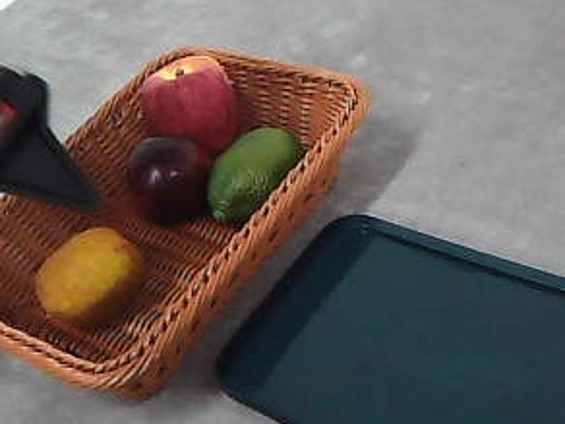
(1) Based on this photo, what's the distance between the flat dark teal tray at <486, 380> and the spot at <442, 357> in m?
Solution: 0.030
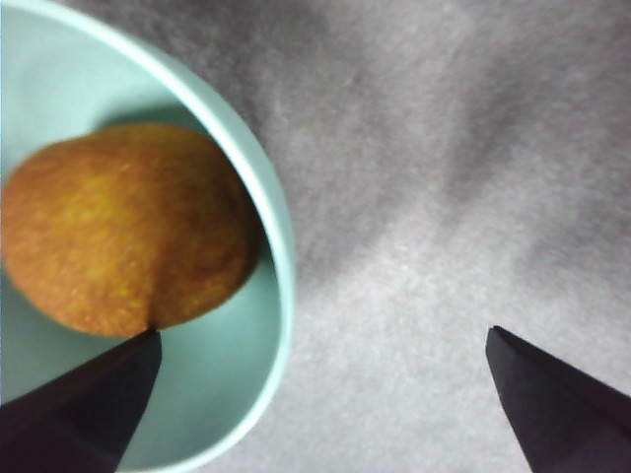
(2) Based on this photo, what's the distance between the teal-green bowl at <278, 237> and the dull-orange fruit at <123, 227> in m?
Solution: 0.041
